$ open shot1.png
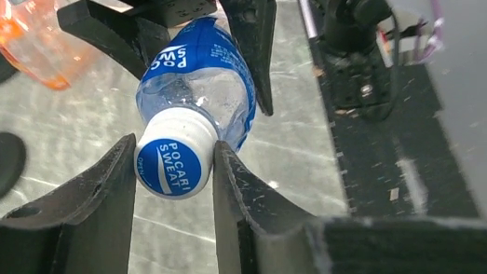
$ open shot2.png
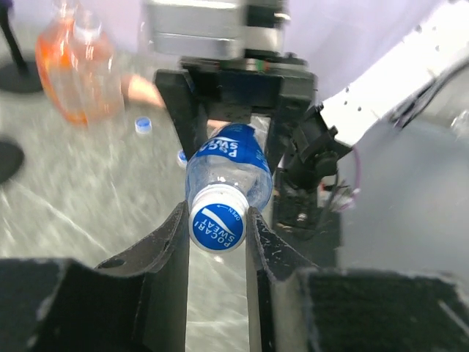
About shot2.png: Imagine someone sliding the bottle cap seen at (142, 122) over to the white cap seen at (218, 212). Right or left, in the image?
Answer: Right.
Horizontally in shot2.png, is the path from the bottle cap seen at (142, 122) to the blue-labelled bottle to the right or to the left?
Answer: Right.
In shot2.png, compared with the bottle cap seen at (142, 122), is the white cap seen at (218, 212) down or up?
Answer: Down.
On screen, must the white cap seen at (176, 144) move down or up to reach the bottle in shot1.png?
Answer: Up.
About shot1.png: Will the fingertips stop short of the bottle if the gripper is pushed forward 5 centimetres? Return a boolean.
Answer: False
